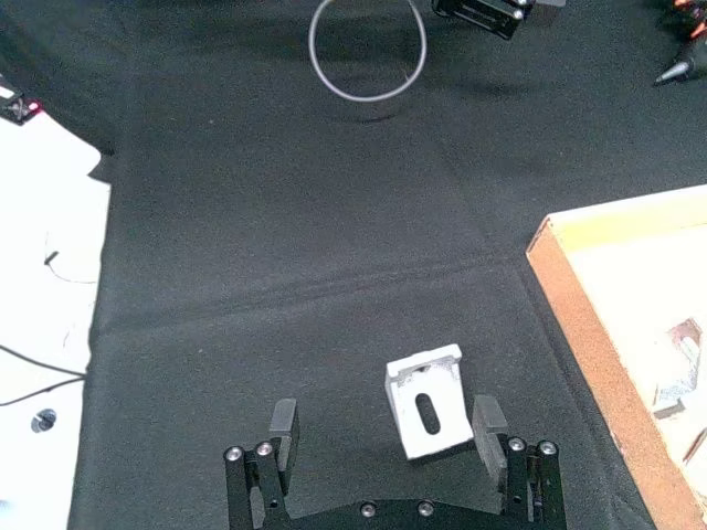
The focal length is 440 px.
Query: depth from camera for the point at 134,336
a. 4.4 cm
b. 14.0 cm
c. 7.8 cm
d. 25.0 cm
Result: d. 25.0 cm
Query: If I'm looking through this camera, how far away is the point at 139,176?
a. 31.1 cm
b. 47.7 cm
Result: a. 31.1 cm
Query: quick q: the point at 235,424 farther from cam than the point at 210,188?
a. Yes
b. No
Result: b. No
Query: In the actual world, the point at 235,424 is how far from the point at 231,294?
a. 7.7 cm
b. 3.2 cm
c. 5.0 cm
Result: a. 7.7 cm
Query: Determine whether the point at 245,434 or the point at 231,294 is closer to the camera.
a. the point at 231,294
b. the point at 245,434
Result: b. the point at 245,434
Query: Looking at this photo, what's the depth of the point at 466,204?
a. 29.7 cm
b. 46.0 cm
Result: a. 29.7 cm
Query: Straight-line distance, the point at 139,176 to the point at 466,204?
a. 23.2 cm
b. 16.1 cm
Result: a. 23.2 cm
